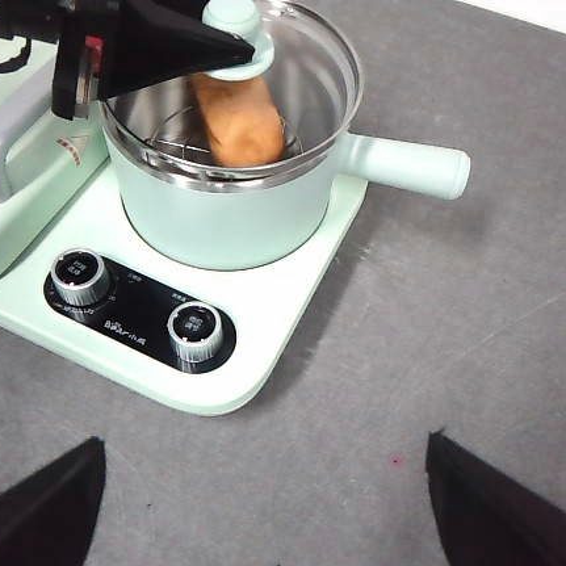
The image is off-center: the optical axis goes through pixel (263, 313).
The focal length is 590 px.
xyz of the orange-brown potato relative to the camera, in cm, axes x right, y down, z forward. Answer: [-1.2, -11.7, 36.2]
